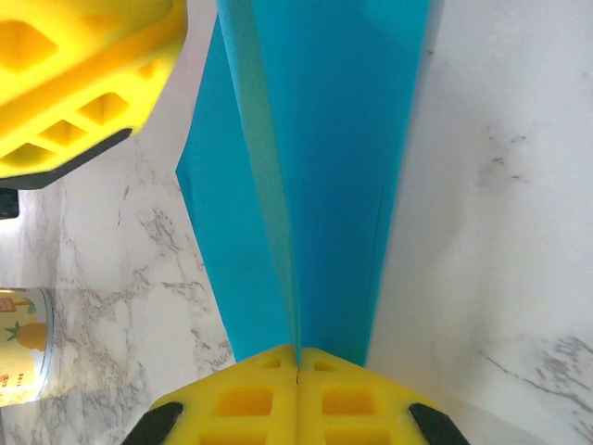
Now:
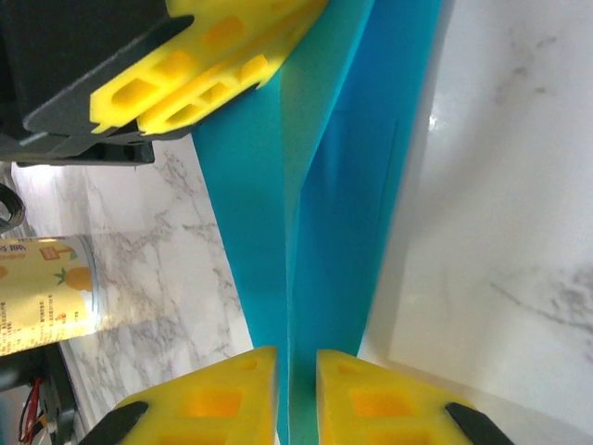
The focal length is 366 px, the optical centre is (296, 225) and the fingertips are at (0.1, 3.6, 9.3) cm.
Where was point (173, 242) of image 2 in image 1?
[150, 300]
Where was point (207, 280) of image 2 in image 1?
[182, 341]
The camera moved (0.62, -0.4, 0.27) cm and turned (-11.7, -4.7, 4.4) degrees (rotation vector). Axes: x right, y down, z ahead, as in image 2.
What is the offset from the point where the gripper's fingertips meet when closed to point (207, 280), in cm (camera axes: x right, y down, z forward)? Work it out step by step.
Match in image 1: (182, 341)
Lens distortion: small
Corrected for the turn = (182, 341) rotated by (11.7, 4.7, -4.4) degrees = (224, 268)
Parallax in x = 224 − 207 = 17 px
Pixels from centre = 224 − 296 = -72 px
Depth = (focal length × move right − pixels from centre × move ahead) ÷ parallax = (366 × 0.62 − (-72) × 0.27) ÷ 17 = (226.92 − (-19.44)) ÷ 17 = 246.36 ÷ 17 = 14.5 cm
Right of the camera = (x − centre x) × depth ÷ focal length = (207 − 296) × 14.5 ÷ 366 = -3.5 cm
Down from the camera = (y − centre y) × depth ÷ focal length = (280 − 225) × 14.5 ÷ 366 = 2.2 cm
Offset = (right, down, depth) − fingertips = (-3.5, 2.2, 14.5) − (0.1, 3.6, 9.3) = (-3.6, -1.4, 5.2) cm
Would closing now pinch that exact spot? no
